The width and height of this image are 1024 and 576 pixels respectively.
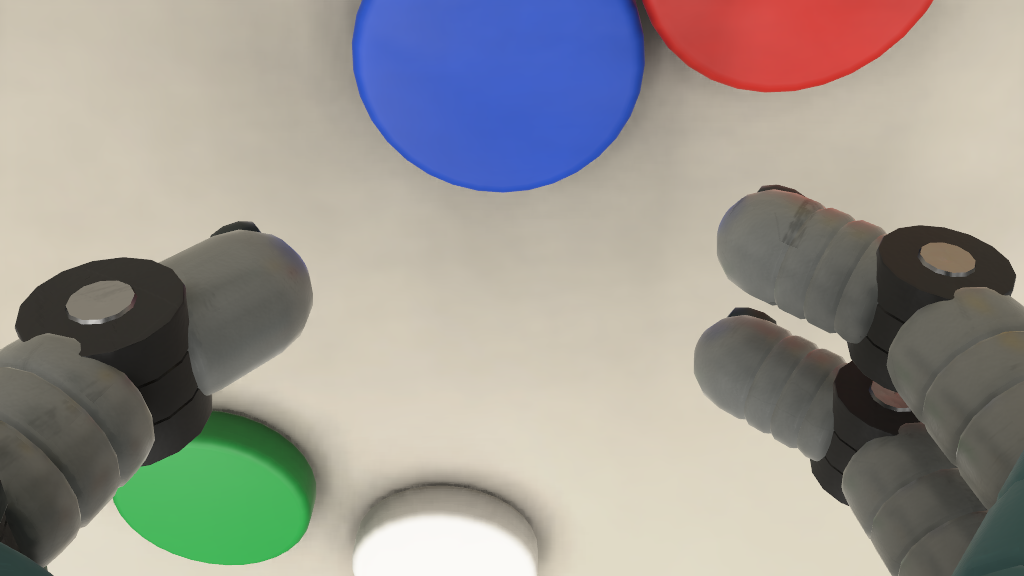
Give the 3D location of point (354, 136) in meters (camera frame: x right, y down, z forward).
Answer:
(-0.036, -0.035, 0.210)

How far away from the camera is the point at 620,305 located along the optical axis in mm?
238

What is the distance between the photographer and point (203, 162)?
0.706ft

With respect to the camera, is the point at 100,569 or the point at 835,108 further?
the point at 100,569

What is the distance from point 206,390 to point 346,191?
0.101 m

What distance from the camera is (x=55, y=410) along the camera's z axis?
103mm

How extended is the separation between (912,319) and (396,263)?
0.146 meters

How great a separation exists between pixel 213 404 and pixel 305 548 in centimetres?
7.0

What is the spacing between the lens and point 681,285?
23.3 cm

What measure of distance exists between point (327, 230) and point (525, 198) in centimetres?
5.0

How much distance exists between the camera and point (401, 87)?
0.186 meters

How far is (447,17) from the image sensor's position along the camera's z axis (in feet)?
0.581

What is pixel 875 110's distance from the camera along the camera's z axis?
0.202 metres

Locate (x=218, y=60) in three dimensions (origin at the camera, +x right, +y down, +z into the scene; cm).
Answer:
(-6.4, -5.0, 19.9)

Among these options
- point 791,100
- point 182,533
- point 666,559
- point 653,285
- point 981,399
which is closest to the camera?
point 981,399

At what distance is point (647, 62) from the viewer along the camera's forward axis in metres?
0.196

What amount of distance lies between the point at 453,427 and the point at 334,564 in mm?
82

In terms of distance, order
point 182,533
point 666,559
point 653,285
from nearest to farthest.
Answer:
point 653,285, point 182,533, point 666,559

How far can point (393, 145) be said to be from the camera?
0.195m

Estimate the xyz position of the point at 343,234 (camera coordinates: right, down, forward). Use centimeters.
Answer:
(-4.2, -1.3, 22.7)

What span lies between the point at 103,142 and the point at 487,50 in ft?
0.319

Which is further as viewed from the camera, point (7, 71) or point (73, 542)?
point (73, 542)

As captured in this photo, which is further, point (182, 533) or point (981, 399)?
point (182, 533)
